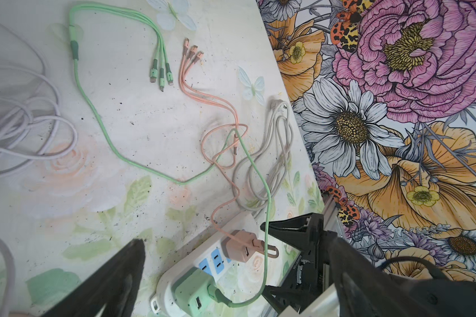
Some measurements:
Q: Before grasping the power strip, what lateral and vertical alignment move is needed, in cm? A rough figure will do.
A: 5 cm left / 19 cm down.
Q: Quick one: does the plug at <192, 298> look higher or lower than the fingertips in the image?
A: Lower.
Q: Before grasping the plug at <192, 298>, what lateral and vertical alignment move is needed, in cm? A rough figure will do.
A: 5 cm left / 16 cm down.
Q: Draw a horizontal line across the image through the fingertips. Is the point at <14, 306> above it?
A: No.
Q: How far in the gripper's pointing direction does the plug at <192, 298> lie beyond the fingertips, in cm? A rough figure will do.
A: 6 cm.
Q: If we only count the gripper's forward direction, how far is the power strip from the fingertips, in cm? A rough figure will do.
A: 13 cm.
